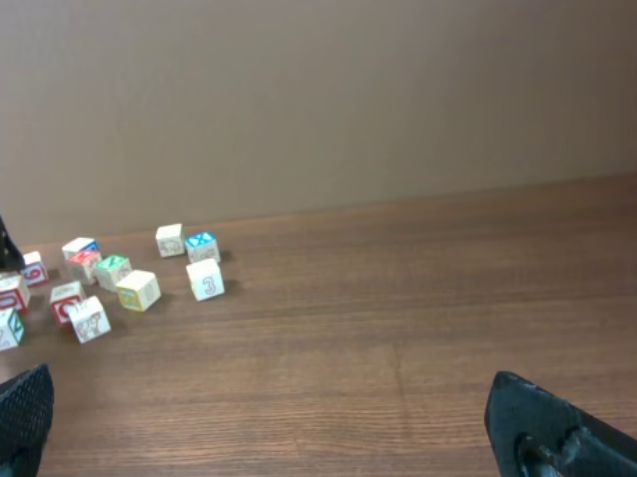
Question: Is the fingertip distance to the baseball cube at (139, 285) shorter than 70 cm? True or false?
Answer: True.

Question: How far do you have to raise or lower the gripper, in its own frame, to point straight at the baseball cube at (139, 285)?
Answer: Down: 17.6 cm.

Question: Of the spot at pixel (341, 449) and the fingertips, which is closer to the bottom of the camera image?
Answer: The spot at pixel (341, 449).

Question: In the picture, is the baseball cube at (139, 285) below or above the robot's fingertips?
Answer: Above.

